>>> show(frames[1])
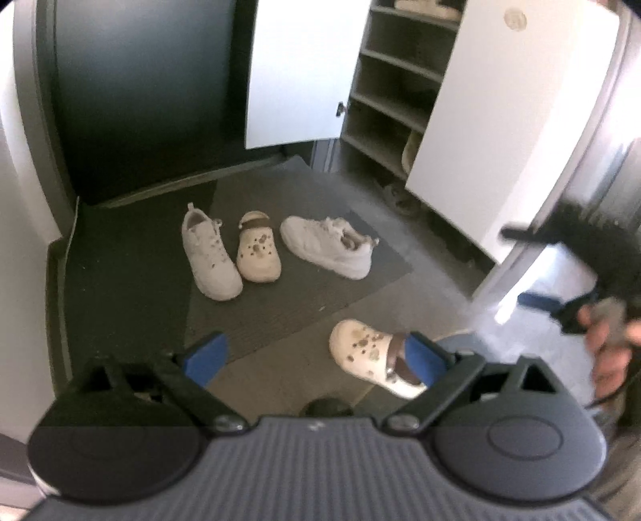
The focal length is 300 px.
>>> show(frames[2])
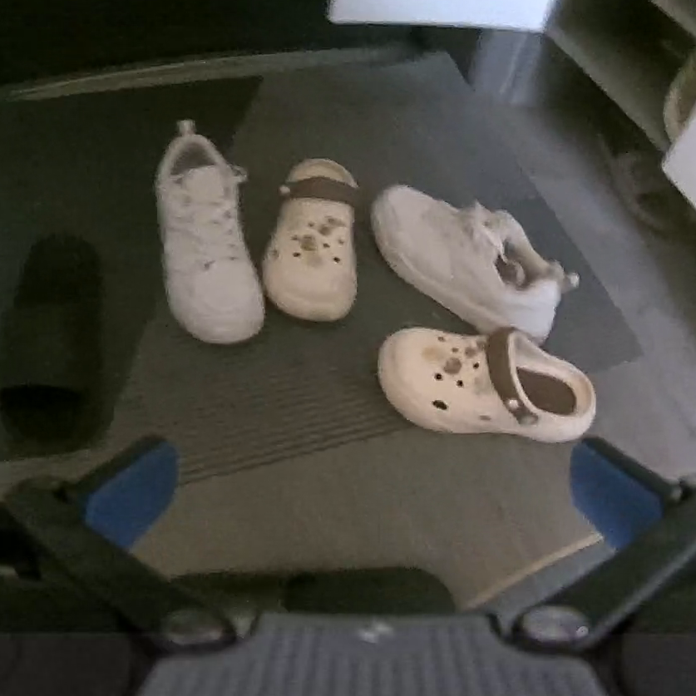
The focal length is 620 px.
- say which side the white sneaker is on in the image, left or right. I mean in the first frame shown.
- left
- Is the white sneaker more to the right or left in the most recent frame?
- left
